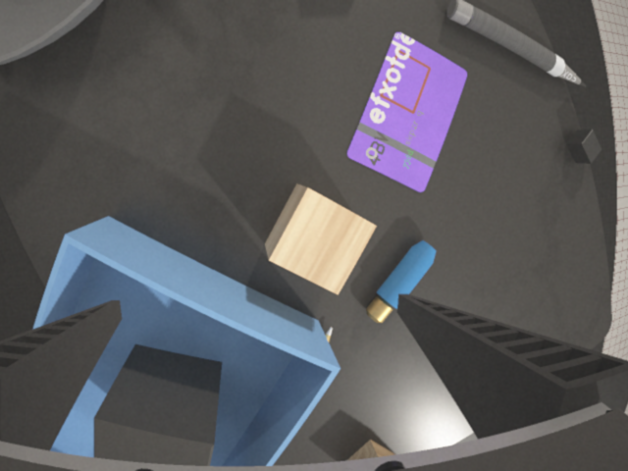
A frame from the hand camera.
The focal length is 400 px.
The lateral correction needed for the bin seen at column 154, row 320 is to the left.
The lateral correction needed for the card is to the right.
The lateral correction needed for the cube seen at column 318, row 238 is to the right.
The lateral correction needed for the block seen at column 160, row 410 is to the left.
The lateral correction needed for the marker seen at column 510, row 39 is to the right.
The lateral correction needed for the plug is to the right.
